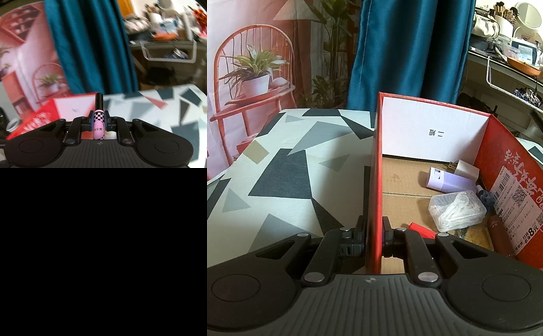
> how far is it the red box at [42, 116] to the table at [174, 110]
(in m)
0.517
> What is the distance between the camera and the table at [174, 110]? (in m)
0.284
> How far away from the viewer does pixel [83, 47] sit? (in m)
0.481
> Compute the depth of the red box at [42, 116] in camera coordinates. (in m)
0.324
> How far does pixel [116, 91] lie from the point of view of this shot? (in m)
0.595
